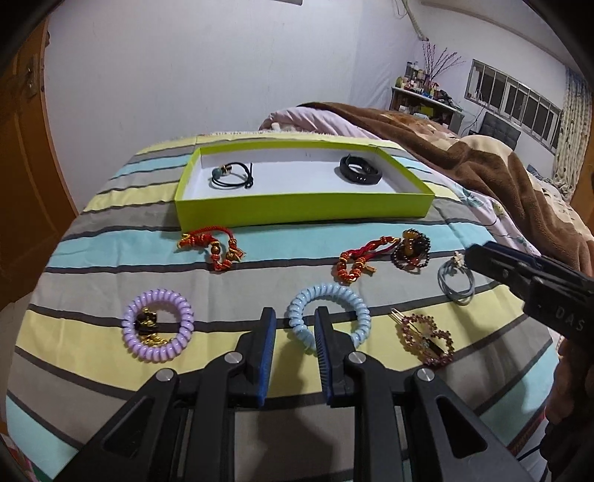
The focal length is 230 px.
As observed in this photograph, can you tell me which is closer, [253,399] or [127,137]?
[253,399]

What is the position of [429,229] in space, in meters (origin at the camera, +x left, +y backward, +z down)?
(-0.158, -0.231, -0.029)

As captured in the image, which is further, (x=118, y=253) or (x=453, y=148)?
(x=453, y=148)

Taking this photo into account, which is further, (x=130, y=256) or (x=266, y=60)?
(x=266, y=60)

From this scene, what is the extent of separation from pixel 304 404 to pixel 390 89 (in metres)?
2.61

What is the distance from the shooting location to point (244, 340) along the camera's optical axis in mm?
92

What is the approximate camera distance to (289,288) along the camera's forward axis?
16.3cm

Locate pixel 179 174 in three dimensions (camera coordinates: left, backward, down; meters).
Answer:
(0.161, -0.279, -0.113)

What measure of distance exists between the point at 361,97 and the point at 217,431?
2.22 metres

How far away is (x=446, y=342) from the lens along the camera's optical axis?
123 millimetres

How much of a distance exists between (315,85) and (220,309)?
1700 mm

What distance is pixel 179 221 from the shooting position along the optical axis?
0.18m

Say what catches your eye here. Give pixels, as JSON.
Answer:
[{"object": "pale-blue spiral coil band", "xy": [363, 316]}]

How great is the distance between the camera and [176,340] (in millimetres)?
120

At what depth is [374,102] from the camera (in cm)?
173.9

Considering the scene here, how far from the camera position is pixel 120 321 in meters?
0.13

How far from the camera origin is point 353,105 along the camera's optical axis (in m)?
1.63

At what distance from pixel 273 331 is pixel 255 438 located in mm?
63
